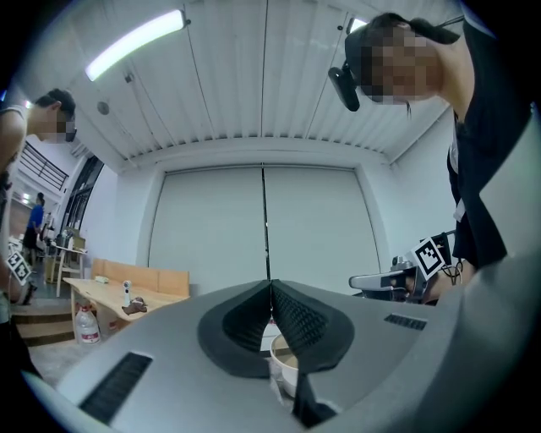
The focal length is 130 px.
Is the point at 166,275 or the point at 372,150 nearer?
the point at 166,275

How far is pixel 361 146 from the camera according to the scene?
6.207 ft

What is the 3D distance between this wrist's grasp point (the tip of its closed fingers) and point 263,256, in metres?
1.49

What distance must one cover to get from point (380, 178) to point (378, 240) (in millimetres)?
1141

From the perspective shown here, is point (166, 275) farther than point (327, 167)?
No

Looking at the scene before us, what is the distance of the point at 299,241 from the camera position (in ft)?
5.27

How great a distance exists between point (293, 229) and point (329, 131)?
65.55 inches

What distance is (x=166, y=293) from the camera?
1.08 m

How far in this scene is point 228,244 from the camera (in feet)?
5.10

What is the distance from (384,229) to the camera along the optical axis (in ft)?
4.93

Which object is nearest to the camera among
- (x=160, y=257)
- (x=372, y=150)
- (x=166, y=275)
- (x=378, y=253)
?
(x=166, y=275)

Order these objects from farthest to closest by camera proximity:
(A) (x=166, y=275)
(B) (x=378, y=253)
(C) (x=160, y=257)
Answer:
(B) (x=378, y=253), (C) (x=160, y=257), (A) (x=166, y=275)

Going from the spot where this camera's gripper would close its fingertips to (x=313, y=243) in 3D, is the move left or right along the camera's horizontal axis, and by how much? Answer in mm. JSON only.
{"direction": "right", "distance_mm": 574}

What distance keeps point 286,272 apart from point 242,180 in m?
1.44

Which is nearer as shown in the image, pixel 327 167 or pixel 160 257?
pixel 160 257

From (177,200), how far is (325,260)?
7.565 feet

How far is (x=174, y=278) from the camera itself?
1172 mm

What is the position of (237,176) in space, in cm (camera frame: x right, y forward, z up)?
(-49.0, 189.2, 65.6)

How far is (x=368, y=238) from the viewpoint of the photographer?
1.64 meters

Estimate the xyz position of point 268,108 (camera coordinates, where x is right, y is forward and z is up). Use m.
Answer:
(-0.004, 1.373, 1.449)

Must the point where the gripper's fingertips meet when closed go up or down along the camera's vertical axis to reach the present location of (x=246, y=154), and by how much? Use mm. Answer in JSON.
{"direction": "up", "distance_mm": 1029}

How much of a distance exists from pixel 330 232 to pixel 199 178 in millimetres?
2154

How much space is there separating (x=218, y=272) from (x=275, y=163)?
1.81 m

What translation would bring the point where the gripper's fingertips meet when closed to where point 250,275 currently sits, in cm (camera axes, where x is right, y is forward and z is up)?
(-22.5, 134.4, -63.2)

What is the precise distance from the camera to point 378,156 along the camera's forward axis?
1906 mm

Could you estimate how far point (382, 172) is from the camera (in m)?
1.85

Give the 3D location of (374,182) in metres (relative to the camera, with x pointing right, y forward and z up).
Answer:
(1.804, 1.757, 0.618)
